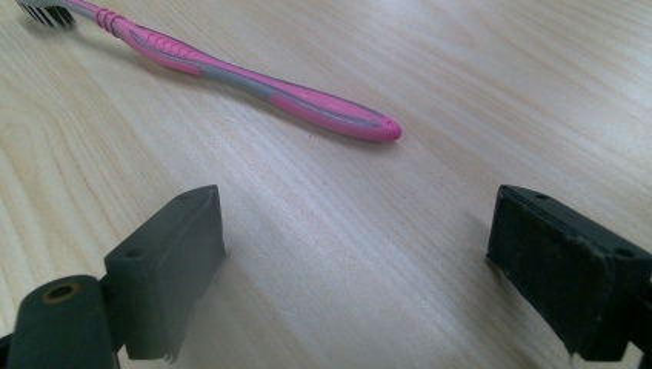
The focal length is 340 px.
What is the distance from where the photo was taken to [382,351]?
0.089 meters

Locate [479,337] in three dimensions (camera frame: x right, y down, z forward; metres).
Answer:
(0.042, 0.042, 0.090)

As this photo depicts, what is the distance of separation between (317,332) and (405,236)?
3.9 cm

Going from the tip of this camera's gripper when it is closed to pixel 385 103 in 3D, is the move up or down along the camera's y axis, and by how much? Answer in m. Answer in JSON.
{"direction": "up", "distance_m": 0.038}

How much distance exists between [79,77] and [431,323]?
16.3cm

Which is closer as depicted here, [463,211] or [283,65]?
[463,211]

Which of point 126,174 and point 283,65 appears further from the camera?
point 283,65

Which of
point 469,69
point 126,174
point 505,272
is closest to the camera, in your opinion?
point 505,272

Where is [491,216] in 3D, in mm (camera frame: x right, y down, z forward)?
(53, 10, 107)

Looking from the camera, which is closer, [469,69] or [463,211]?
[463,211]

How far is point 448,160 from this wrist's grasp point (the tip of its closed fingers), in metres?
0.038

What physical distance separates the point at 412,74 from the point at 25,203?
0.148 m

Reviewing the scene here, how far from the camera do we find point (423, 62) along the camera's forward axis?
5.56 inches

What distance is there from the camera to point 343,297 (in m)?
0.095

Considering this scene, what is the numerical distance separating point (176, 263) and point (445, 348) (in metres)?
0.071

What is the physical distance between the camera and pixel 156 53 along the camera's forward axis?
132 millimetres

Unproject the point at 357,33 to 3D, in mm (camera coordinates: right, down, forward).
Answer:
(14, -68, 151)

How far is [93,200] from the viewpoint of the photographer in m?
0.111

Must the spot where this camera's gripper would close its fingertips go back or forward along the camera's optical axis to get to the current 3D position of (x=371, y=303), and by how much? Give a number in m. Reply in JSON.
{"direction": "back", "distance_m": 0.018}

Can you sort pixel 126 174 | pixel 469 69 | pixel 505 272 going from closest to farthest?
pixel 505 272 < pixel 126 174 < pixel 469 69

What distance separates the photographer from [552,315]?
0.228 ft

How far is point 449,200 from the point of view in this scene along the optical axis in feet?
0.360

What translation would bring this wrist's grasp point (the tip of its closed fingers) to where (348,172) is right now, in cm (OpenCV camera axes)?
(-0.1, -1.0, 0.3)

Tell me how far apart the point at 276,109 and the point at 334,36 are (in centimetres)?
4.9

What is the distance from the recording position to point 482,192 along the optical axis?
0.364 feet

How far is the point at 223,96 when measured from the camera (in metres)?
0.133

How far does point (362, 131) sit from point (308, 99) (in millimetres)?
23
